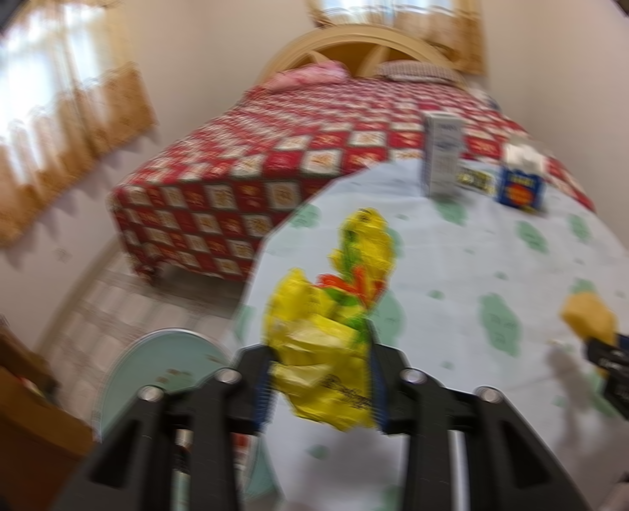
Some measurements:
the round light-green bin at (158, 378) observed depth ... 285 millimetres
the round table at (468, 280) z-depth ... 247 millimetres
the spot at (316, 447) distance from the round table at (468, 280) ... 221 millimetres
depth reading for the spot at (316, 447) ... 151 millimetres
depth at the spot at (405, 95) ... 1108 millimetres
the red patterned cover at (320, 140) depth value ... 618 millimetres
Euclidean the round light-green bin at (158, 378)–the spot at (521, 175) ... 593 millimetres
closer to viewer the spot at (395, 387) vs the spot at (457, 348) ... The spot at (395, 387)
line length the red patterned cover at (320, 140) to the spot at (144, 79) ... 2083 millimetres
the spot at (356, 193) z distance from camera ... 383 millimetres
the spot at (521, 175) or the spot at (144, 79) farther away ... The spot at (144, 79)
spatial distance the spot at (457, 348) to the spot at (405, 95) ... 1328 millimetres
